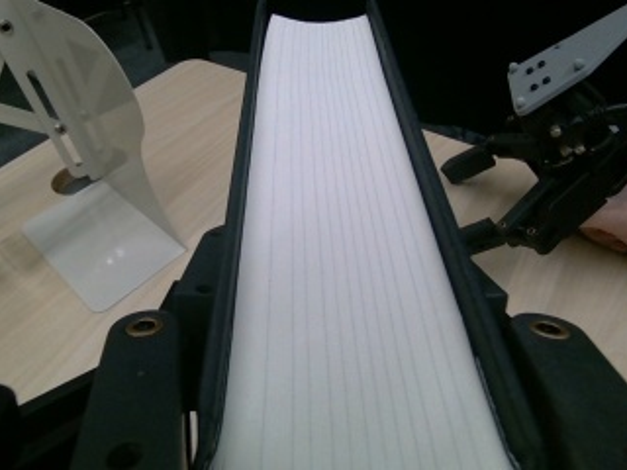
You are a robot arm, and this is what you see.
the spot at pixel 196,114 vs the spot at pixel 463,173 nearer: The spot at pixel 463,173.
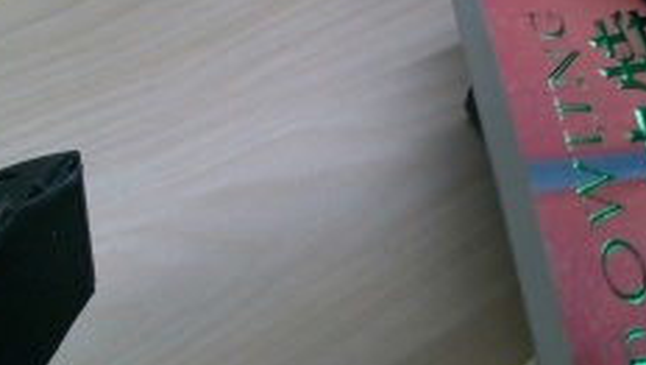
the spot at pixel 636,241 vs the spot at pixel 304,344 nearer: The spot at pixel 636,241.
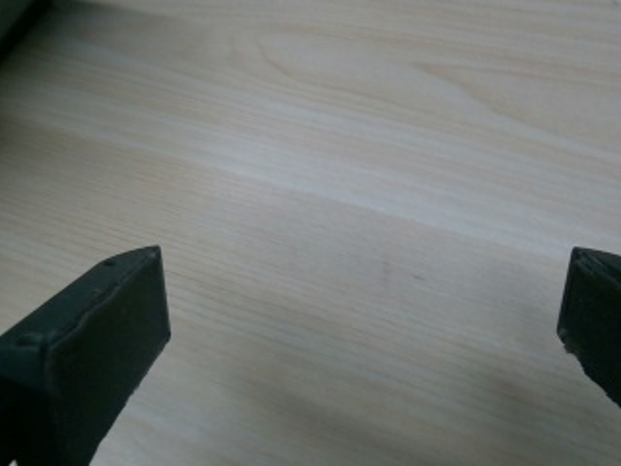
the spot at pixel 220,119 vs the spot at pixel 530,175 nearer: The spot at pixel 530,175.
